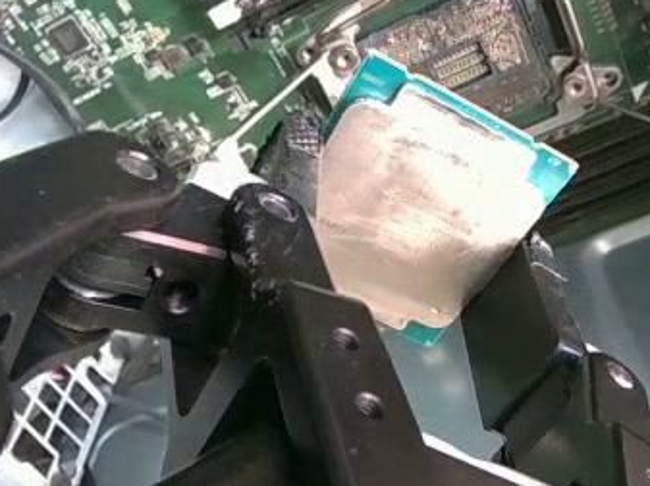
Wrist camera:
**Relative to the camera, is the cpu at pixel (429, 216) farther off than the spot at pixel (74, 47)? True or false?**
false

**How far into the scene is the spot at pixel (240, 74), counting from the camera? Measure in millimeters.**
Close to 283 mm.

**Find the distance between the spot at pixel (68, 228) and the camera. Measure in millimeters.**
About 89 mm from the camera.

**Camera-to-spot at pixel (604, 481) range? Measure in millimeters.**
Roughly 92 mm.

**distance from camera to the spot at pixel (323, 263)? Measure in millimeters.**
106 mm.

